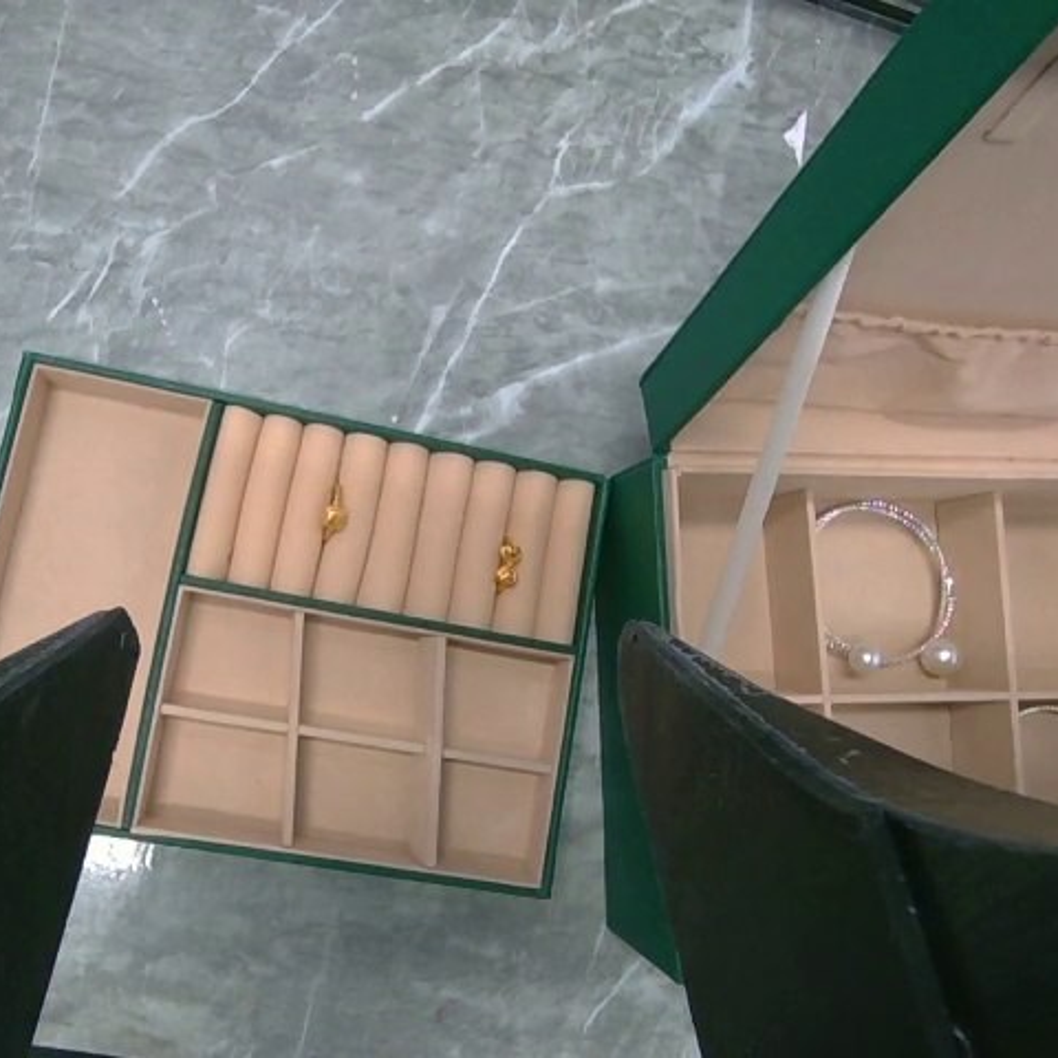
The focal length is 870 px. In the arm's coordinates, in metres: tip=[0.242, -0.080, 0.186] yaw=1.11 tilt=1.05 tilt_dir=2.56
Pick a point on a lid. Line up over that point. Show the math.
Lid: at (962, 170)
Spot straight below the gripper: (299, 655)
Offset right in the image ≈ 0.139 m
Offset up in the image ≈ 0.113 m
Image right, in the arm's axes = (cos(yaw), sin(yaw)) = (cos(1.11), sin(1.11)) = (0.445, 0.896)
Image up, in the arm's axes = (-sin(yaw), cos(yaw)) = (-0.896, 0.445)
Move = offset right × image right + offset up × image up = 0.139 × (0.445, 0.896) + 0.113 × (-0.896, 0.445) = (-0.039, 0.175) m
New position = tip + move = (0.242, -0.080) + (-0.039, 0.175) = (0.203, 0.095) m
Distance to move = √((-0.039)² + 0.175²) = 0.179 m
Lined up before moving (within 0.02 m)? 0.179 ≥ 0.02, so no
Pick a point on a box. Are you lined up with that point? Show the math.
Box: at (358, 596)
Spot straight below the gripper: (299, 655)
Offset right in the image ≈ 0.021 m
Offset up in the image ≈ 0.021 m
Image right, in the arm's axes = (cos(yaw), sin(yaw)) = (cos(1.11), sin(1.11)) = (0.445, 0.896)
Image up, in the arm's axes = (-sin(yaw), cos(yaw)) = (-0.896, 0.445)
Move = offset right × image right + offset up × image up = 0.021 × (0.445, 0.896) + 0.021 × (-0.896, 0.445) = (-0.009, 0.028) m
New position = tip + move = (0.242, -0.080) + (-0.009, 0.028) = (0.233, -0.052) m
Distance to move = √((-0.009)² + 0.028²) = 0.029 m
Lined up (within 0.02 m)? 0.029 ≥ 0.02, so no
